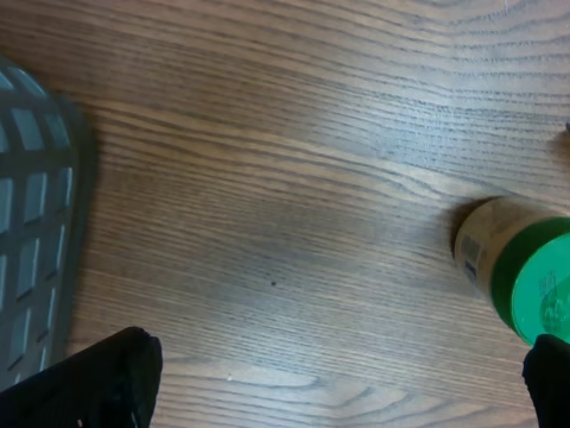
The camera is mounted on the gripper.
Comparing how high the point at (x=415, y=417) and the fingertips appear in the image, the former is lower.
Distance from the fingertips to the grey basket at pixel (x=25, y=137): 158 mm.
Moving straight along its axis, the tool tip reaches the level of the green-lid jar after 78 mm.
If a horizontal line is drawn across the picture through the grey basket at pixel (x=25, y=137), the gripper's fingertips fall below it.
